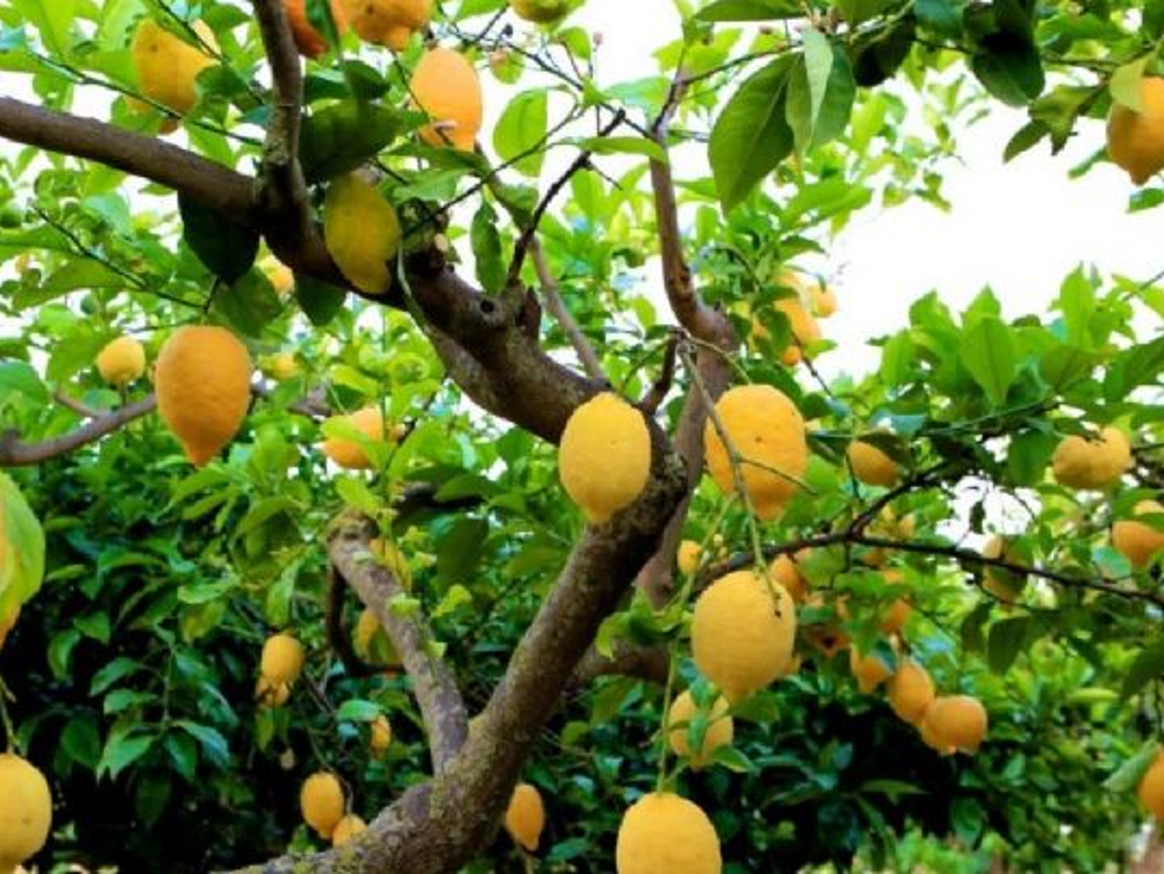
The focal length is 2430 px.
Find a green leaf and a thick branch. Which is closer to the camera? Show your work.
Green leaf: pixel (751, 133), depth ≈ 146.0 cm
Thick branch: pixel (403, 637), depth ≈ 219.2 cm
Comparison: 146.0 < 219.2
Answer: green leaf
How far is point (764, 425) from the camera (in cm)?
151.2
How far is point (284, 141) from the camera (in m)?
1.403
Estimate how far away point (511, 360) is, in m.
1.660
